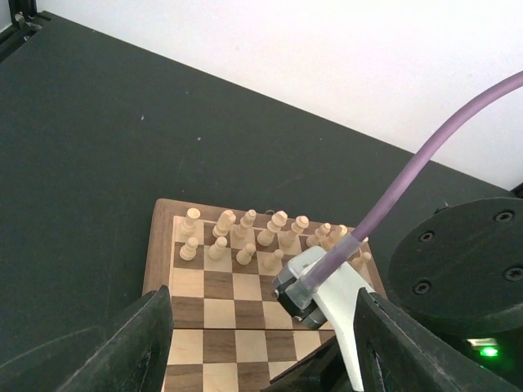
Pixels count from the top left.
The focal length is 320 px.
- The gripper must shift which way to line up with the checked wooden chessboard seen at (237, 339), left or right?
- Left.
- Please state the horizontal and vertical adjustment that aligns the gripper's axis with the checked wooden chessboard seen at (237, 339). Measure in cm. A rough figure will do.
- Left by 3 cm / down by 17 cm.
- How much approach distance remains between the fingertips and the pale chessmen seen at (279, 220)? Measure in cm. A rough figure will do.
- Approximately 23 cm.
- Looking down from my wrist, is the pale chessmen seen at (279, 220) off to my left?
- No.
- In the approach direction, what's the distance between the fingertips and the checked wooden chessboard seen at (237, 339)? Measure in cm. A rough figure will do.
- Approximately 14 cm.
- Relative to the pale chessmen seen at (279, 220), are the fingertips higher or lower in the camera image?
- Lower.
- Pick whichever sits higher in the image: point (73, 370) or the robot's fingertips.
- The robot's fingertips.
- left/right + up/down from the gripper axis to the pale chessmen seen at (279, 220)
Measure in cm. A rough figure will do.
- Right by 1 cm / down by 10 cm.
